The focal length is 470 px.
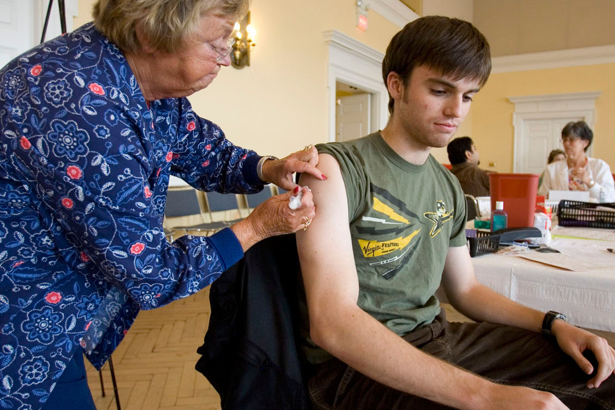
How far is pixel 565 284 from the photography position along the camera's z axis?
1.39 m

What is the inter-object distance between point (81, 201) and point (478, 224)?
1.76 metres

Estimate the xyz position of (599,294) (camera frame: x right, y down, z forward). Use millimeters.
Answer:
(841, 257, 1326)

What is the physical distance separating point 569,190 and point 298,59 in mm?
3447

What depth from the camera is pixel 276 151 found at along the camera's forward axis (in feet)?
18.3

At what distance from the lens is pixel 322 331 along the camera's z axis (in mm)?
965

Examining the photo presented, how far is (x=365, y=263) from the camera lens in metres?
1.11

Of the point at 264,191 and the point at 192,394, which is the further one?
the point at 264,191

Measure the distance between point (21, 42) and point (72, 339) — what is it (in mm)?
3206

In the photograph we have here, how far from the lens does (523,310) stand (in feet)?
4.10

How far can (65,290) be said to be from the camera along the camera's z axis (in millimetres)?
861

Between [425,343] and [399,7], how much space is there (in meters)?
7.61

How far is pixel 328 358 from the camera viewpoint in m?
1.08

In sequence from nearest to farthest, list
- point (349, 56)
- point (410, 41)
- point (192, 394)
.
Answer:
1. point (410, 41)
2. point (192, 394)
3. point (349, 56)

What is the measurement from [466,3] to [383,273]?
1042 centimetres

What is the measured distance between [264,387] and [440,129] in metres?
0.75

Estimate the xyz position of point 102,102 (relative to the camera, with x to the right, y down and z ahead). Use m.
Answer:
(-0.34, -0.17, 0.80)

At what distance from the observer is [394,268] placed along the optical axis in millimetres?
1131

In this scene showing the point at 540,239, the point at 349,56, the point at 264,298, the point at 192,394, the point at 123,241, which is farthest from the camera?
the point at 349,56

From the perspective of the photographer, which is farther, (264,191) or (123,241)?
(264,191)

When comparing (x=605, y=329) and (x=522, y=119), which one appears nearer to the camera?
(x=605, y=329)

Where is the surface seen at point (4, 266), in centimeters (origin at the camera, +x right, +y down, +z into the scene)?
(-51, 10, 80)

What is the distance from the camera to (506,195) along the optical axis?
208cm
